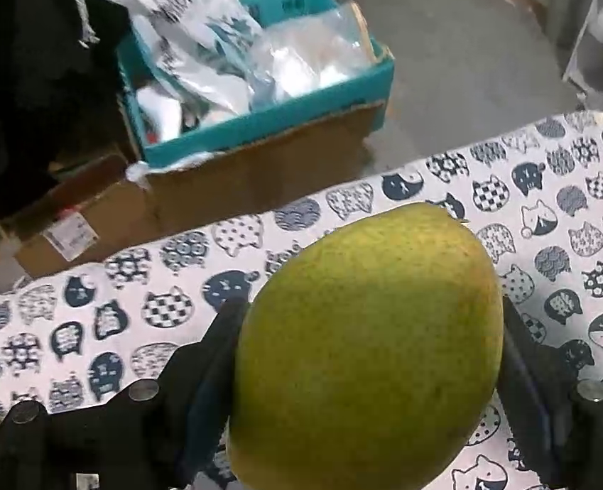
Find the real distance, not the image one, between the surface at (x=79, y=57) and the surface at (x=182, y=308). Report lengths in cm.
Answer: 39.1
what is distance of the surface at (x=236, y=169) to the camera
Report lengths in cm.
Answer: 55.2
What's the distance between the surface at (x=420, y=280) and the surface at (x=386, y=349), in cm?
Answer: 1.6
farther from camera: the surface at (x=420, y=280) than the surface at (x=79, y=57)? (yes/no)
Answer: no
